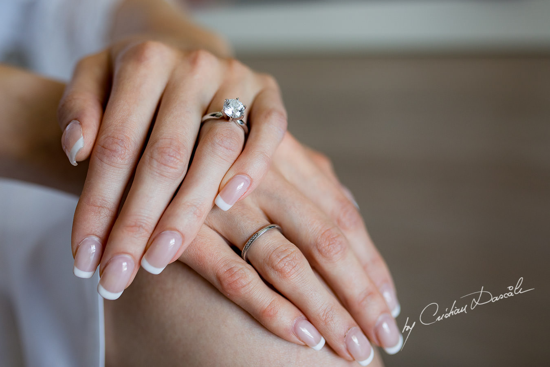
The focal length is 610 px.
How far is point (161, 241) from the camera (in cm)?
20.4
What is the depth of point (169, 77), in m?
0.24
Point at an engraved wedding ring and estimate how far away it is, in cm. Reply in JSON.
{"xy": [256, 237], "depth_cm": 23.2}
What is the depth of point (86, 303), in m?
0.26
